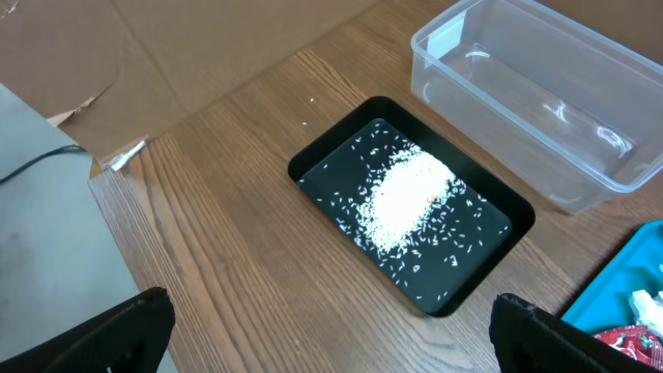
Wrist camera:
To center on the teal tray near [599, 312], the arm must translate right.
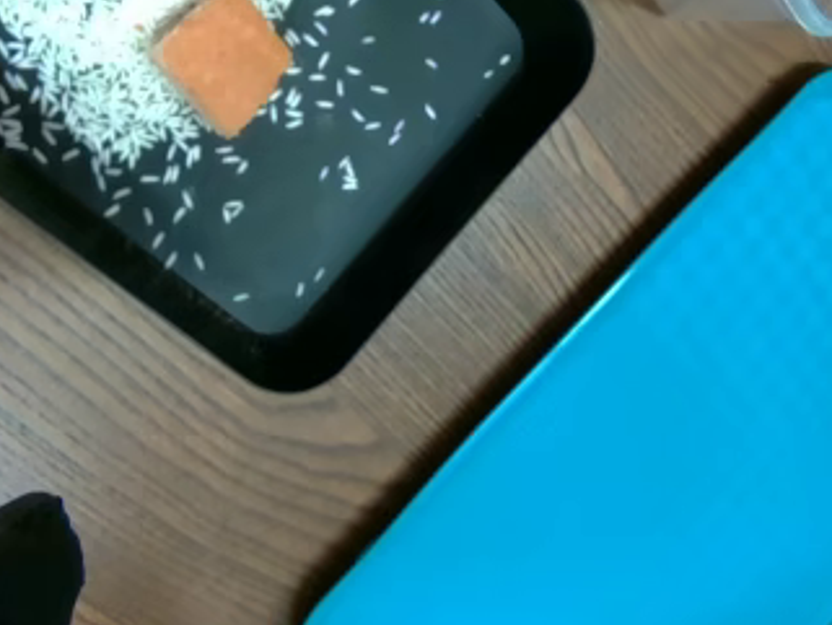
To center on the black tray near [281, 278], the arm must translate left.
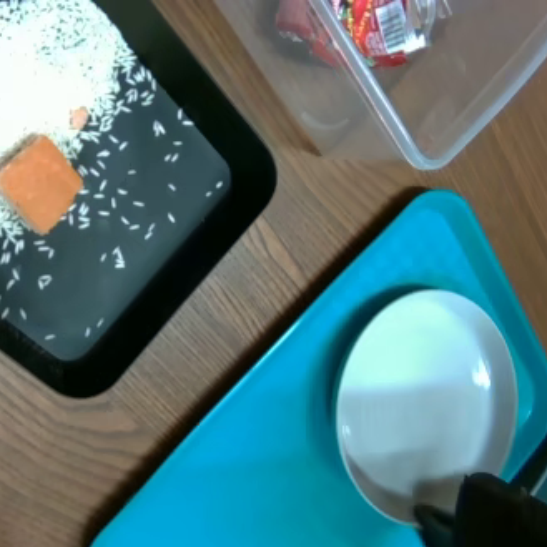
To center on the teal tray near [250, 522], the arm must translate right.
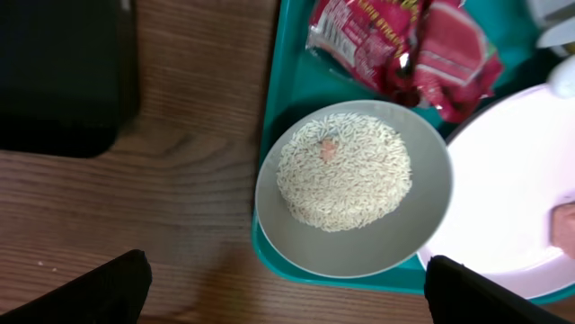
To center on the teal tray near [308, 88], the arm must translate right.
